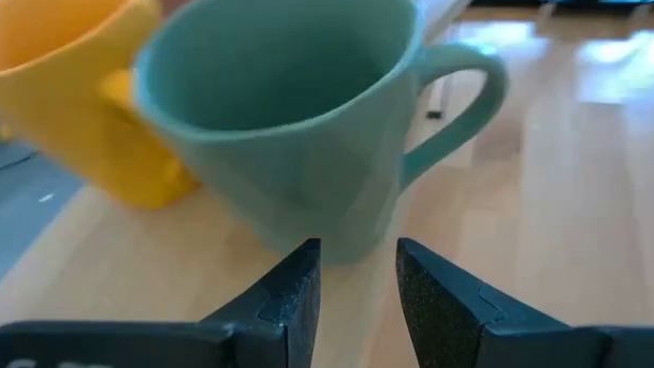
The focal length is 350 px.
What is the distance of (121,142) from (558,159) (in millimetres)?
380

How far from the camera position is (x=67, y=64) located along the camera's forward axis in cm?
12.0

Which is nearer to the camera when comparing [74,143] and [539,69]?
[74,143]

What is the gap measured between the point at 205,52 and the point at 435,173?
0.28m

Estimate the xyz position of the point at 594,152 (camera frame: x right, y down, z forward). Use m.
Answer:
(0.268, -0.031, 0.348)

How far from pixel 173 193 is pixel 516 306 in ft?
0.58

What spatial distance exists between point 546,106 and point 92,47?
0.43 metres

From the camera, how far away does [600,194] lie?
32.0cm

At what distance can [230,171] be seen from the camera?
0.09 meters

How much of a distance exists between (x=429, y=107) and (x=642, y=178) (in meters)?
0.22

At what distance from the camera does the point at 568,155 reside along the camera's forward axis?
351mm

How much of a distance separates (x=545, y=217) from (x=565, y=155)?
0.267 feet

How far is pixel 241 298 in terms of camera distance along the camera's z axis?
66 millimetres

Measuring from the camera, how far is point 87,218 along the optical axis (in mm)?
205

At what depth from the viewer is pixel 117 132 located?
147 millimetres

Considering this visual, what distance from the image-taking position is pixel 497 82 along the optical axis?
0.13 metres

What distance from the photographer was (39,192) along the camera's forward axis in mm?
1653

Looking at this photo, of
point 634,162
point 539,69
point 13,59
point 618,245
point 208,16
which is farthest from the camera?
point 539,69

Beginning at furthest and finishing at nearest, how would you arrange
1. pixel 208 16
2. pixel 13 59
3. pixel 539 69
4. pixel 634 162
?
pixel 539 69, pixel 634 162, pixel 13 59, pixel 208 16

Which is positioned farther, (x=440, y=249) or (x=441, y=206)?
(x=441, y=206)

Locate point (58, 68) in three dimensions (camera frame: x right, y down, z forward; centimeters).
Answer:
(-9.3, -4.0, 11.9)

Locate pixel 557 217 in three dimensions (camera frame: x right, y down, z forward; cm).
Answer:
(21.0, 3.0, 31.4)

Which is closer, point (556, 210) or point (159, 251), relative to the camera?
point (159, 251)
